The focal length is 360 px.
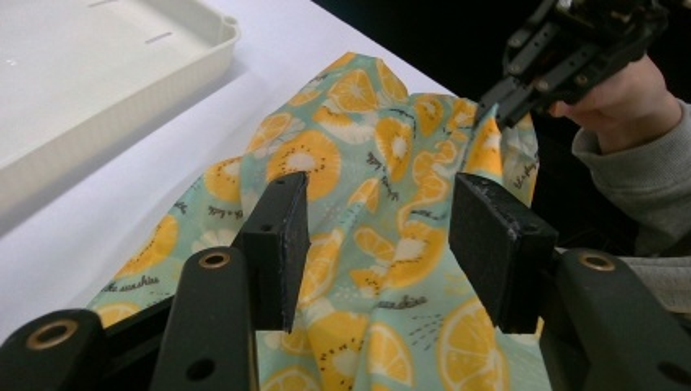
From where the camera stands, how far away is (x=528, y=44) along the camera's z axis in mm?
231

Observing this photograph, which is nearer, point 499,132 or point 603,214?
point 499,132

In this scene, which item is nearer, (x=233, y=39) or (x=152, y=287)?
(x=152, y=287)

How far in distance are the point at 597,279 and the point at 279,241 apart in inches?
2.36

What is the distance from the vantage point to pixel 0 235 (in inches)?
7.99

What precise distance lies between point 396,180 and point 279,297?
0.155 m

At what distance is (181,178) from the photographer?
0.273m

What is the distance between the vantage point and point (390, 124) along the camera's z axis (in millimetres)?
236

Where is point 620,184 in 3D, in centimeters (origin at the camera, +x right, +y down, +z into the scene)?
(27.8, -1.1, 35.5)

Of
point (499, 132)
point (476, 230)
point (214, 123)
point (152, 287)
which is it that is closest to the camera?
point (476, 230)

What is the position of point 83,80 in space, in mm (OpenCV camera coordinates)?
(-213, -94, 285)

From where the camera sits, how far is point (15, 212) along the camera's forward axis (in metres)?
0.212

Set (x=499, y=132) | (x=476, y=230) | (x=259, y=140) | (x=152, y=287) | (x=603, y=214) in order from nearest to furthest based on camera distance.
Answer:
(x=476, y=230), (x=152, y=287), (x=499, y=132), (x=259, y=140), (x=603, y=214)

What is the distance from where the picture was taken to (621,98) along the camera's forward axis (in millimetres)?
260

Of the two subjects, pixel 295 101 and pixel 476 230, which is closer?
pixel 476 230

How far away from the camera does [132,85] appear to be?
302 millimetres

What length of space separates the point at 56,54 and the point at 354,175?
276mm

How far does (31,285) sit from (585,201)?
531mm

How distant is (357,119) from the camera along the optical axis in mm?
232

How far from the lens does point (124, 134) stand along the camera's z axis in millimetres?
270

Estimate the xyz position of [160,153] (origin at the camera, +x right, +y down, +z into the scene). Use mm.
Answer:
(-146, -33, 277)

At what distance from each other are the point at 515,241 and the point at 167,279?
0.592 feet

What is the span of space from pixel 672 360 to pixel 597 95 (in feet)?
0.864
